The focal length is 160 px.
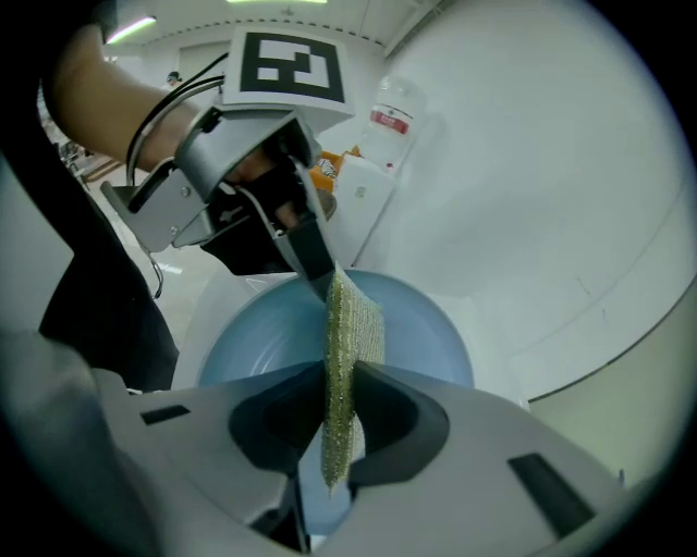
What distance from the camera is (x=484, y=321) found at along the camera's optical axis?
30.1 centimetres

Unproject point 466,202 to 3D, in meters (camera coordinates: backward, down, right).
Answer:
(-0.403, -0.234, 0.368)

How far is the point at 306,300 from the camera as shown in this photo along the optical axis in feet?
0.456

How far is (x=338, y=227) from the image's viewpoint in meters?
1.016

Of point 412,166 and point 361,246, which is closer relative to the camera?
point 412,166

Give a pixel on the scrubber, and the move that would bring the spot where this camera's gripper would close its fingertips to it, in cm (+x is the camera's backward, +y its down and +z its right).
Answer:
(346, 360), offset (1.4, -0.5, 0.8)

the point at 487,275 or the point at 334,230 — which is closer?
the point at 487,275

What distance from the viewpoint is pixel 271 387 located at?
6.3 centimetres

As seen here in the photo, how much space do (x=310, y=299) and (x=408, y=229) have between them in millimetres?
677

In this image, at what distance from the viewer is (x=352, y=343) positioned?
9.6 centimetres

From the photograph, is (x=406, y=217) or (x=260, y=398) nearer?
(x=260, y=398)

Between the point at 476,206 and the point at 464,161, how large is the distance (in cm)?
19.6

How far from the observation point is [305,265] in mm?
101

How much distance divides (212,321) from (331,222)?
93.3 centimetres

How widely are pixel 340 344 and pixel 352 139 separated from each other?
10.528 ft

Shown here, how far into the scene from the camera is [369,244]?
3.584ft

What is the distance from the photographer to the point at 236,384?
0.062 metres

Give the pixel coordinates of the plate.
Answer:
[425, 327]

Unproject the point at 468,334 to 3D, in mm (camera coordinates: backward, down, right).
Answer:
(-296, 118, 268)
